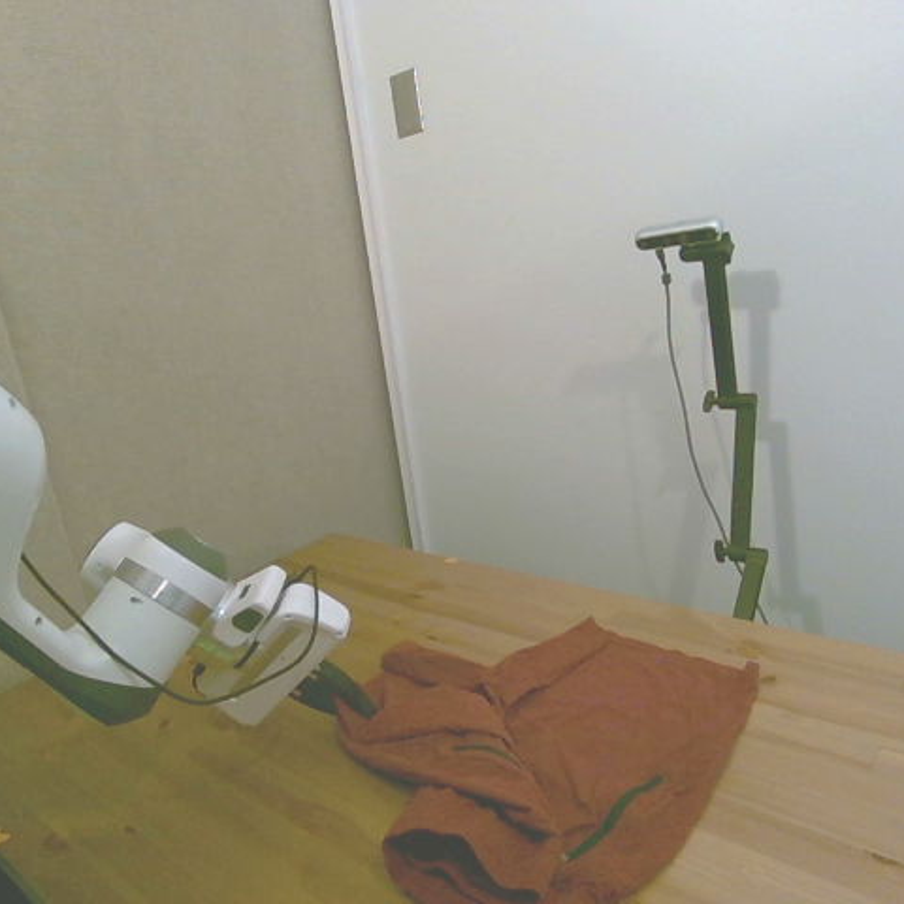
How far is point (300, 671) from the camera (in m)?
0.795
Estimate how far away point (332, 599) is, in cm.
78.3
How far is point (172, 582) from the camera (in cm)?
65.8
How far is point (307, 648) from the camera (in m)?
0.777
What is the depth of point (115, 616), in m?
0.642
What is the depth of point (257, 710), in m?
0.830
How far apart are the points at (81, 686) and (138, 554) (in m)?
0.120
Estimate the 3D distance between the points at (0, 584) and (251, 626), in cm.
25.9
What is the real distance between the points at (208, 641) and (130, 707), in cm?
12.3
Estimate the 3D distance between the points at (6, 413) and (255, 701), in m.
0.447
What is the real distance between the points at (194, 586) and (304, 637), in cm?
14.9
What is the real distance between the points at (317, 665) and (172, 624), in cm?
19.5
